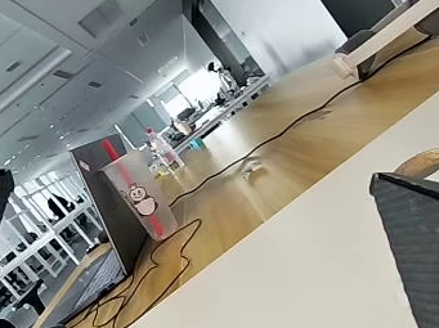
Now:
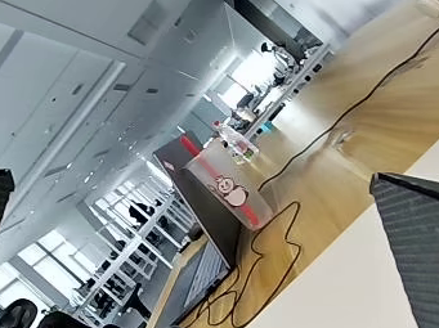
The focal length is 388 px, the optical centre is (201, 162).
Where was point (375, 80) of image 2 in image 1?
[289, 121]
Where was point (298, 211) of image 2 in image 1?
[197, 228]
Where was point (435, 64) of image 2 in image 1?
[335, 119]
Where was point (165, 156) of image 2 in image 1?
[82, 155]
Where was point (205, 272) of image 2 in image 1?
[103, 275]
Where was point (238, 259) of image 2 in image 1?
[137, 266]
